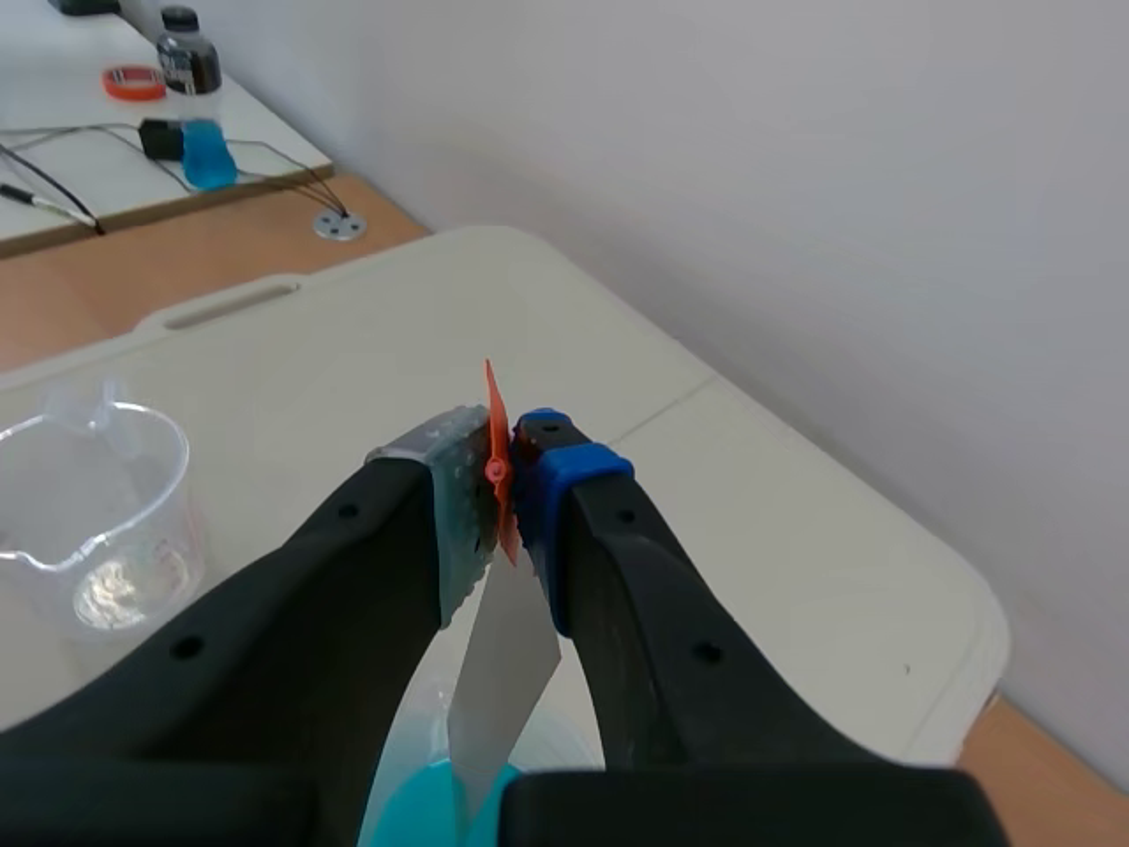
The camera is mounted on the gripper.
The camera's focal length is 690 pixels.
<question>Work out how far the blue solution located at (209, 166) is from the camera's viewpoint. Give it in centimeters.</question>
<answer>~95.1 centimeters.</answer>
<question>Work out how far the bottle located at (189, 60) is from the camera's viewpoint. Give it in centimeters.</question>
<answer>~83.9 centimeters.</answer>
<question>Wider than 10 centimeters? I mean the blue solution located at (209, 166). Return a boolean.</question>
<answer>False</answer>
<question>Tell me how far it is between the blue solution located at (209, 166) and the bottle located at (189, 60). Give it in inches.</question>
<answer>~5.8 inches.</answer>
